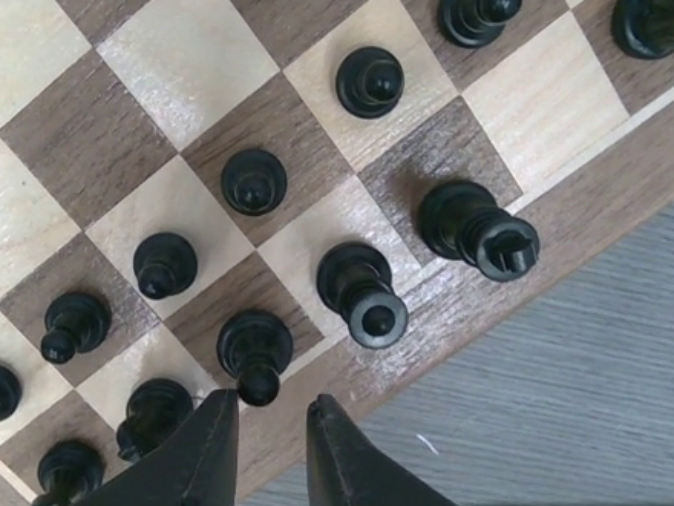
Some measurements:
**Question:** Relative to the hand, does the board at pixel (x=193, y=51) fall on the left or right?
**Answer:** left

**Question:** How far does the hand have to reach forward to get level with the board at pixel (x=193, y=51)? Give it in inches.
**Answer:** approx. 2.5 inches

